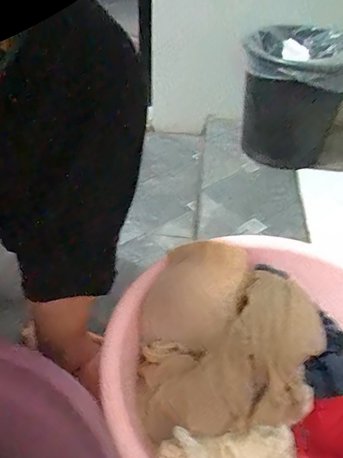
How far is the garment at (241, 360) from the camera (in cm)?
44.3
